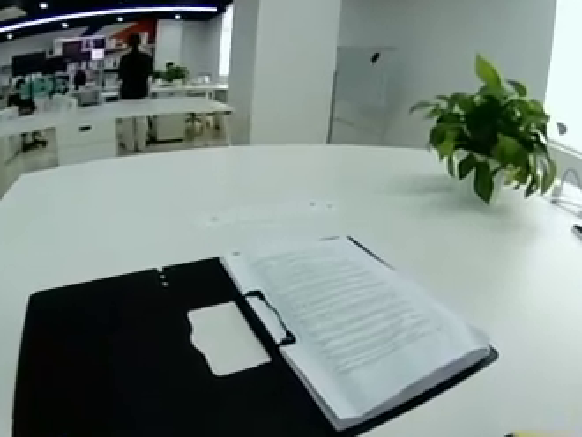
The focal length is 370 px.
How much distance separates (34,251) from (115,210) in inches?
7.44

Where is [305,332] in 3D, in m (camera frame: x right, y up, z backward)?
(0.015, -0.114, -0.362)

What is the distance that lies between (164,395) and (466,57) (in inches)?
121.01

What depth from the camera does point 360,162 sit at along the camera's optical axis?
114.9cm

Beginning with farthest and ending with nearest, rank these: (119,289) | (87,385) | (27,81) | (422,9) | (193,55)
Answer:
(193,55)
(27,81)
(422,9)
(119,289)
(87,385)

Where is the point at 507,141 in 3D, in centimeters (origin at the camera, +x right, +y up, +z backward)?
(48.6, 19.2, -73.3)

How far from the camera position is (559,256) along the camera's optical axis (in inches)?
25.28

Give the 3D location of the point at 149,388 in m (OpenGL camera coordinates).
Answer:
(-0.127, -0.146, -0.285)

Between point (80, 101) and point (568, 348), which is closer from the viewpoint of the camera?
point (568, 348)

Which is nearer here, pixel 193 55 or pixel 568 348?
pixel 568 348

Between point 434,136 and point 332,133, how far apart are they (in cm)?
323.2

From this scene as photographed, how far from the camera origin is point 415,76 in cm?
301.9

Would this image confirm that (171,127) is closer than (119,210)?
No

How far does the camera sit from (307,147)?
50.63 inches

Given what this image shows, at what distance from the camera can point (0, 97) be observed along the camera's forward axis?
4289 mm

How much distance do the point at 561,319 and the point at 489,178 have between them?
44.8cm

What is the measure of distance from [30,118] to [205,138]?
8.416ft

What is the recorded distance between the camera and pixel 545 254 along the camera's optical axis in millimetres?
640

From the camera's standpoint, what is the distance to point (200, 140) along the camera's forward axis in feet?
15.444

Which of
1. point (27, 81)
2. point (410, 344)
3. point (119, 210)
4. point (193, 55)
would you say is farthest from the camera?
point (193, 55)

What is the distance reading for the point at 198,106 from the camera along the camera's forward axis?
101.10 inches

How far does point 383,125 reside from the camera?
3429mm

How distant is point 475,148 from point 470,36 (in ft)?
7.549
